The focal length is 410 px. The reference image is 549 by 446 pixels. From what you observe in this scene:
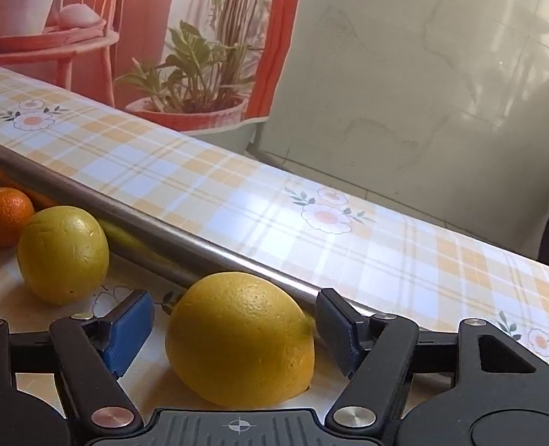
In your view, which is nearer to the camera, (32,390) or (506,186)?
(32,390)

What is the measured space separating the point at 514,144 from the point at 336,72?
611mm

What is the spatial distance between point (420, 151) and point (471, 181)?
20.0 cm

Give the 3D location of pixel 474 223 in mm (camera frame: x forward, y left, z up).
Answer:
(1285, -684, -10)

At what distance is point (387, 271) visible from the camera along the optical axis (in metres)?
0.27

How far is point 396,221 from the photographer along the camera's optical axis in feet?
1.07

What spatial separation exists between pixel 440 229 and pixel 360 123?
954 mm

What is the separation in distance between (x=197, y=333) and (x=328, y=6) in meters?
1.15

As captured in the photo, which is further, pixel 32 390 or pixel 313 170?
pixel 313 170

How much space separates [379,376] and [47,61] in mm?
778

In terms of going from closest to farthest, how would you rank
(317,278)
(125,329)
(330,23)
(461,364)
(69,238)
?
1. (461,364)
2. (125,329)
3. (69,238)
4. (317,278)
5. (330,23)

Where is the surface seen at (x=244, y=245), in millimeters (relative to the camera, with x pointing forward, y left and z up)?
(255, 18, -14)

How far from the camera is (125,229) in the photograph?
204 millimetres

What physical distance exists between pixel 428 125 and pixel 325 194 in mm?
986

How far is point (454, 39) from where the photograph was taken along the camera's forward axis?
102.6 centimetres

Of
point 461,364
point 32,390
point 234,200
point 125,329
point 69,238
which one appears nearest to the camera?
point 461,364

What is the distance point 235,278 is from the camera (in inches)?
6.32

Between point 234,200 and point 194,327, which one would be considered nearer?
point 194,327

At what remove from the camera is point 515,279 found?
0.978ft

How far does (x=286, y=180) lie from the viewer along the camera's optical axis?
0.34 meters

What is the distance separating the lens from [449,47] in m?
1.04

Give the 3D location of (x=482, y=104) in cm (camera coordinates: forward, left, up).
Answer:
(109.7, -63.6, 34.4)

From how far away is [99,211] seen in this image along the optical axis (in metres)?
0.21
